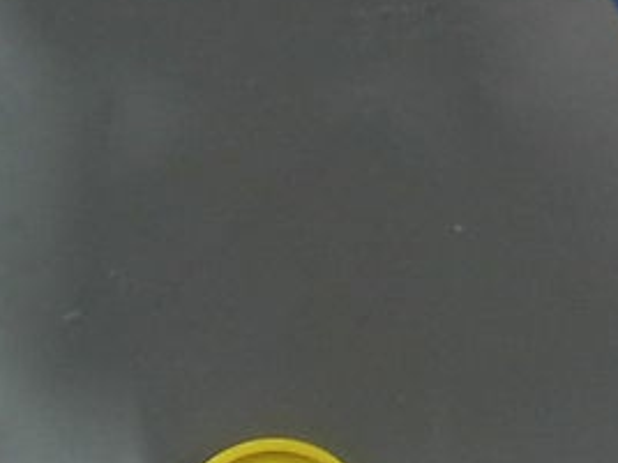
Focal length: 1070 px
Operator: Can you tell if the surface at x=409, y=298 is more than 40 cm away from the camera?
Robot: no
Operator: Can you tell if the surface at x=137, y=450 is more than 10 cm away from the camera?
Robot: yes
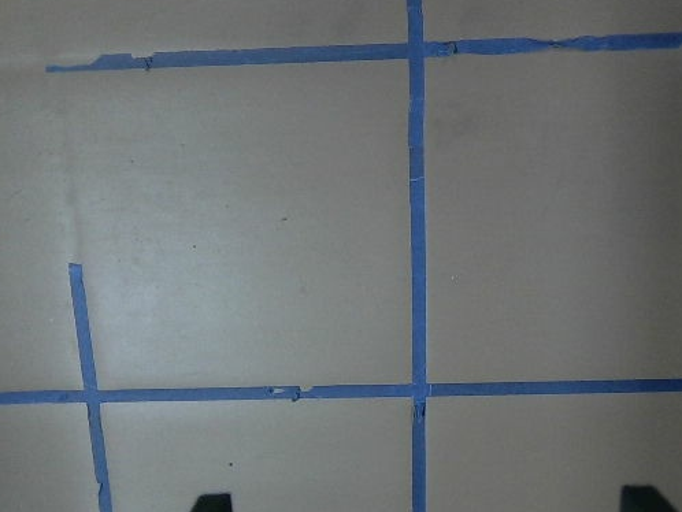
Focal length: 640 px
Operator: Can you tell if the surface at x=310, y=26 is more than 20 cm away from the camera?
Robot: yes
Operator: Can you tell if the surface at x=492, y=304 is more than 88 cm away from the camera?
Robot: no
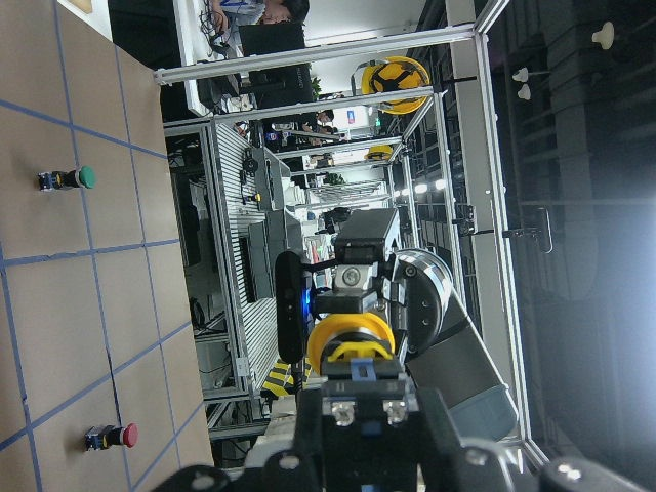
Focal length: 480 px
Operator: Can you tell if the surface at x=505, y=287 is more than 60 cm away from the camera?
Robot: yes
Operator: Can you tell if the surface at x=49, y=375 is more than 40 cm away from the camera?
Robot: yes
